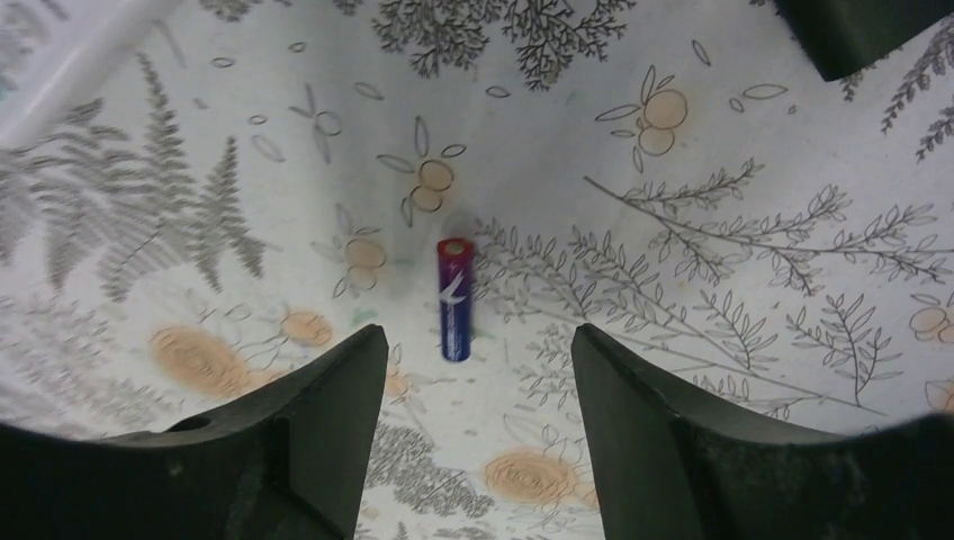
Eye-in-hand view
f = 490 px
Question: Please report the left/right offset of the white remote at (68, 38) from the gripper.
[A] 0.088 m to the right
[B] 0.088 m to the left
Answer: [B]

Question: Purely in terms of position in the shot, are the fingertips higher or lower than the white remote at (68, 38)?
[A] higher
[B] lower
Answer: [B]

